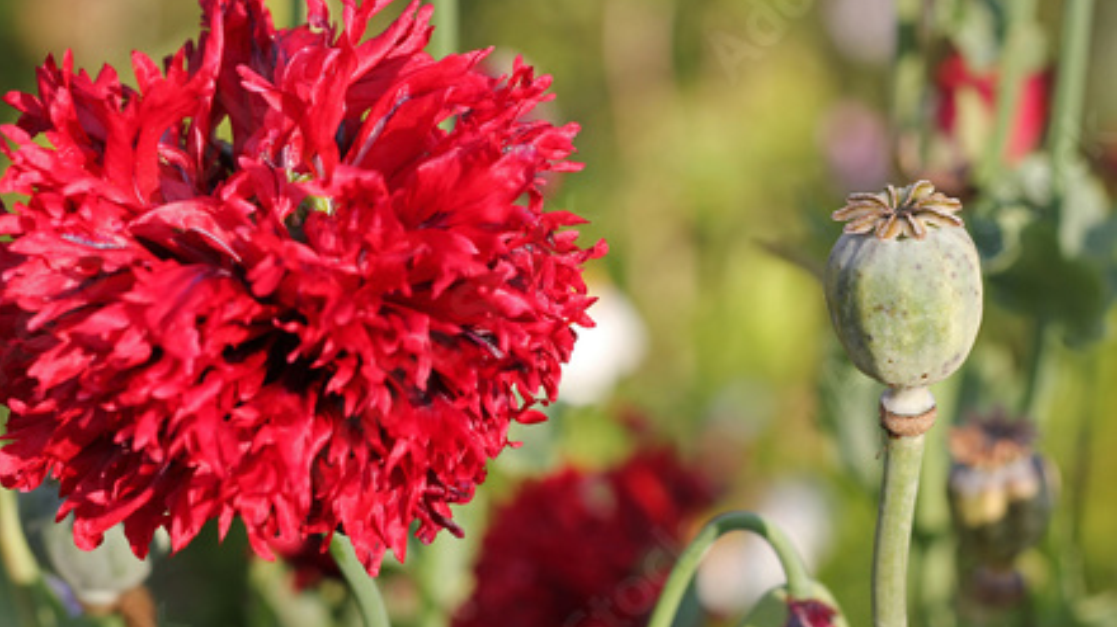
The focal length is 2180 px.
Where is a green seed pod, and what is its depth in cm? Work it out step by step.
Location: (905, 285)
Edges: (897, 189), (912, 387)
Apparent size = √((912 - 897)² + (387 - 189)²) = 199 px
Actual size ≈ 3.2 cm
Distance from the camera = focal length · actual size / apparent size = 2180 · 3.2 / 199 = 35.1 cm
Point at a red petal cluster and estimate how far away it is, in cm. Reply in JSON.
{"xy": [275, 280], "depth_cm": 33.7}
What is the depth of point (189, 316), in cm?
33.1
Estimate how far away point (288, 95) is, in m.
0.358
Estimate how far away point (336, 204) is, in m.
0.359
